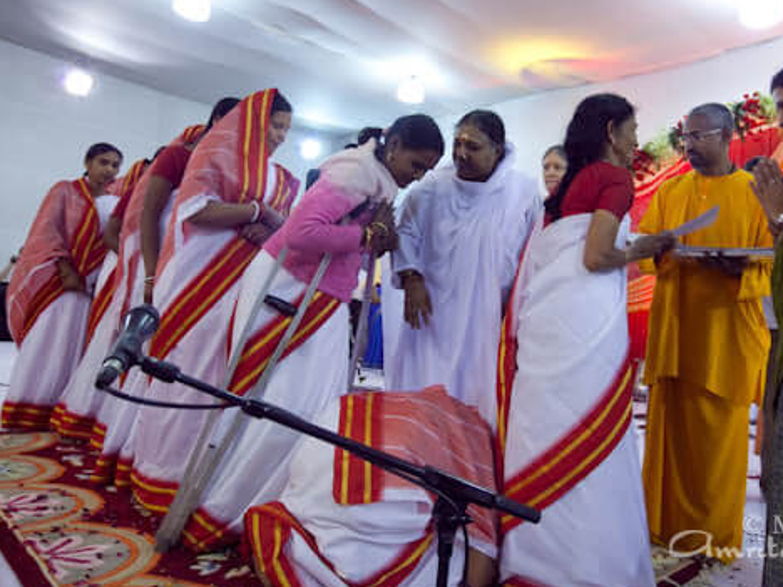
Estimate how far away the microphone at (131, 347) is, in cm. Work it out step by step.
Edge pixels: (147, 304), (104, 390)
Actual span across the view ~ 12.9 cm
Span in the image = sqrt((147 - 104)**2 + (390 - 304)**2) = 96 px
Focal length ~ 590 px
Distance from the camera = focal length * actual span / span in the image = 590 * 12.9 / 96 = 79.3 cm
